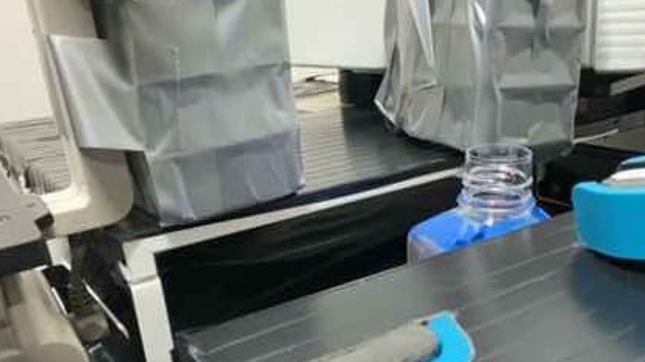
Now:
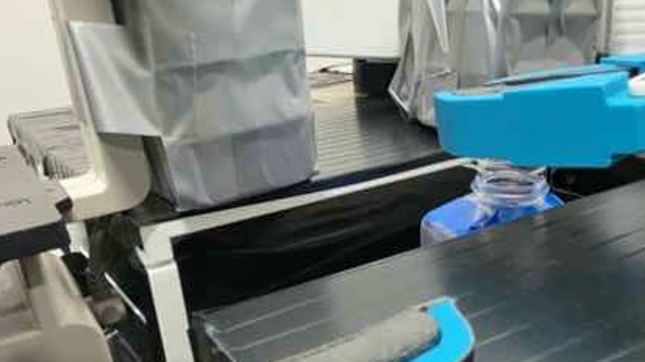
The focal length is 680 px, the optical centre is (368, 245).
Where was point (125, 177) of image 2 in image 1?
[108, 191]
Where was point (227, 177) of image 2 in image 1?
[211, 191]
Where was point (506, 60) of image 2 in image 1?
[492, 72]
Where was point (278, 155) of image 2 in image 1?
[264, 168]
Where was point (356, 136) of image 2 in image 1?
[343, 148]
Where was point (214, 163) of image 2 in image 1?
[199, 177]
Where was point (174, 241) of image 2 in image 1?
[157, 256]
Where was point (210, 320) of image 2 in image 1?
[193, 341]
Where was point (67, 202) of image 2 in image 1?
[48, 217]
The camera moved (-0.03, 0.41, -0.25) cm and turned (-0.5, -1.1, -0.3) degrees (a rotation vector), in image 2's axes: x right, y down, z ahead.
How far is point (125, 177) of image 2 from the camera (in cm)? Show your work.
Same point in image 1: (108, 191)
Lens distortion: small
Corrected for the turn = (108, 191) rotated by (0.5, 1.1, 0.3) degrees = (123, 184)
Shift in y = 184 − 177 = 7 px, too small to triangulate
Depth by eye ≈ 34.0 cm
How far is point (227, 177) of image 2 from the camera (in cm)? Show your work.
Same point in image 1: (211, 191)
Lens distortion: small
Corrected for the turn = (211, 191) rotated by (0.5, 1.1, 0.3) degrees = (225, 184)
Shift in y = 184 − 177 = 7 px, too small to triangulate
Depth by eye ≈ 35.2 cm
